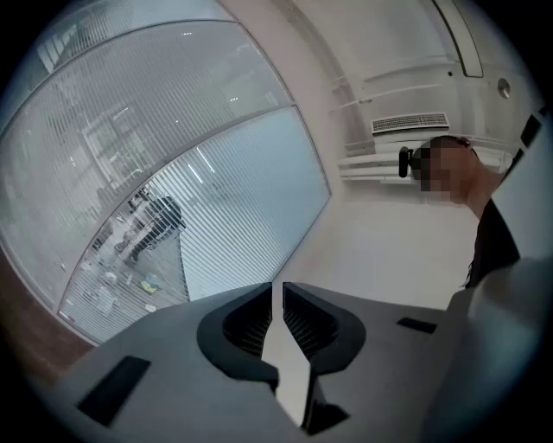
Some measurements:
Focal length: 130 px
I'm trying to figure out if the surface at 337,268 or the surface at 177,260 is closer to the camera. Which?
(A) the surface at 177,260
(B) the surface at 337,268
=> (A) the surface at 177,260
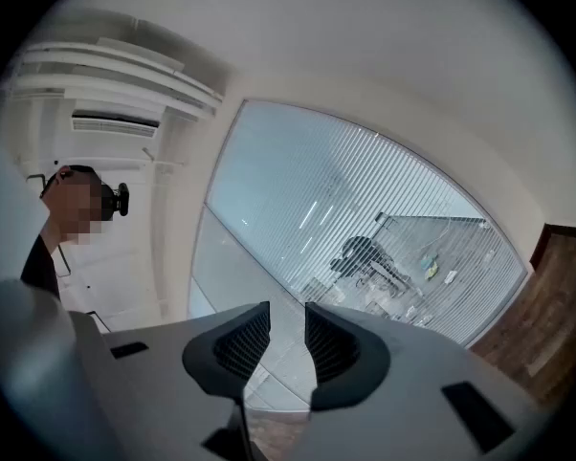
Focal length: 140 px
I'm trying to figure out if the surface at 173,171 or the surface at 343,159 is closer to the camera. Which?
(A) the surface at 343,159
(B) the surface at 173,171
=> (A) the surface at 343,159
